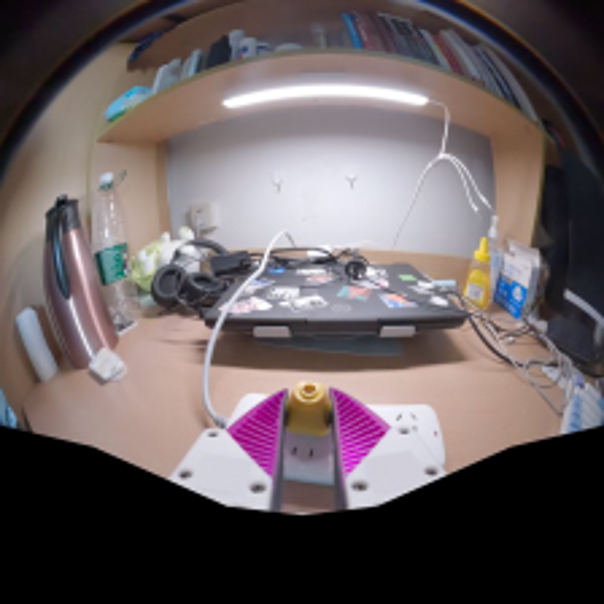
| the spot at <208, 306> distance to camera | 390 mm. |
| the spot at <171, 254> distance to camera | 476 mm. |
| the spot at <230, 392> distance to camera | 245 mm. |
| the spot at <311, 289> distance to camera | 356 mm. |
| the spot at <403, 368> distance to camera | 270 mm. |
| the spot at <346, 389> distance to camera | 246 mm. |
